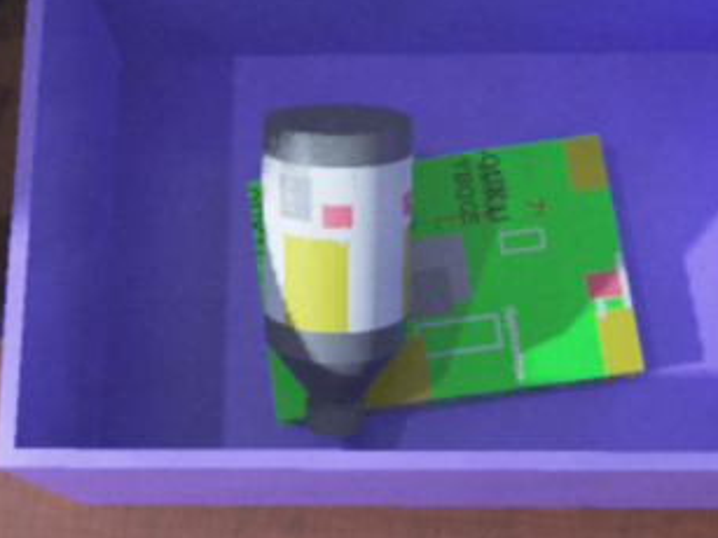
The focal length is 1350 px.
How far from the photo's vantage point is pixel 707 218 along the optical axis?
0.741 m

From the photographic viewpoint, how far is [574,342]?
702 millimetres

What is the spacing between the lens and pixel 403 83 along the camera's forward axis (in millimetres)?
765

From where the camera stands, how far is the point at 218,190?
0.751 meters

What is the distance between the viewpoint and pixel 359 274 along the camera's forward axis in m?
0.620

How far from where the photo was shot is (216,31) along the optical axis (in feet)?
2.427

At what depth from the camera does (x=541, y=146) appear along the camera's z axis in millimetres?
729
